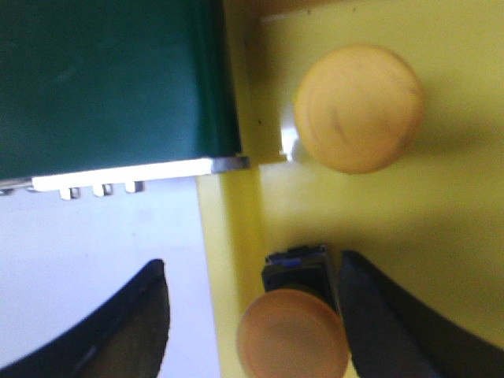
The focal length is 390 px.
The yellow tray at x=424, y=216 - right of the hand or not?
yep
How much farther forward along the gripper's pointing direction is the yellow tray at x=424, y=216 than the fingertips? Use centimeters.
7.6
